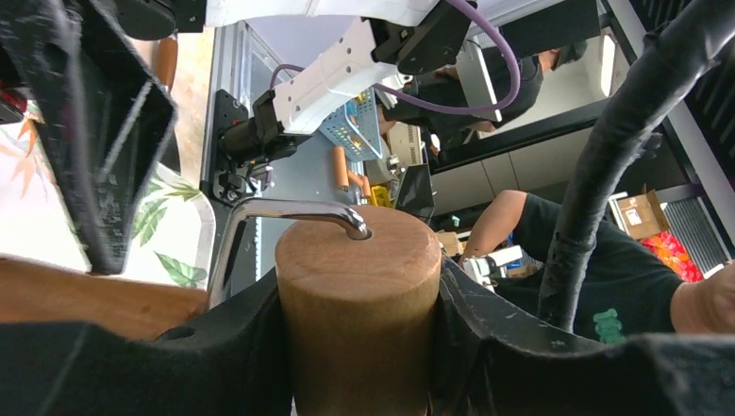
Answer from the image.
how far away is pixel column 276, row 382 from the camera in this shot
96 millimeters.
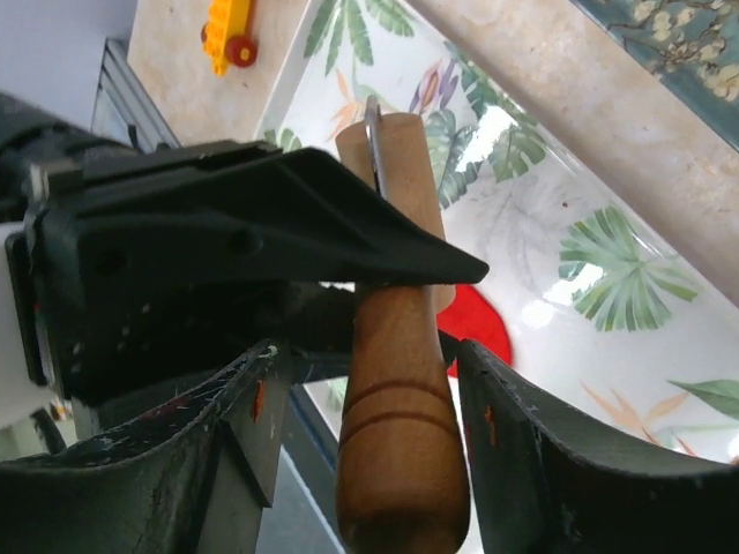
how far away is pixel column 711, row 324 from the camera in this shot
245 millimeters.
